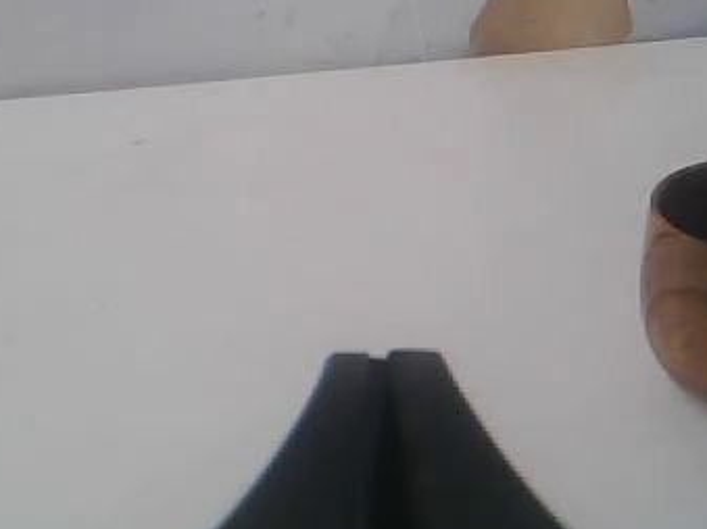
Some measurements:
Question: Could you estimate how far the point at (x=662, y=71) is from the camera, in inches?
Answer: 25.0 inches.

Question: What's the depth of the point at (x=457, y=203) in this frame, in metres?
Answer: 0.544 metres.

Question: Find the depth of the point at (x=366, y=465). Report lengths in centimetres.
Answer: 9.4 centimetres.

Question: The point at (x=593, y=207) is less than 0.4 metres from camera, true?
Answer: Nope.

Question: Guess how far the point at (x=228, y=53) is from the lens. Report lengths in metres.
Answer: 0.724 metres.

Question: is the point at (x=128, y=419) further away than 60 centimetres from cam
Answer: Nope.

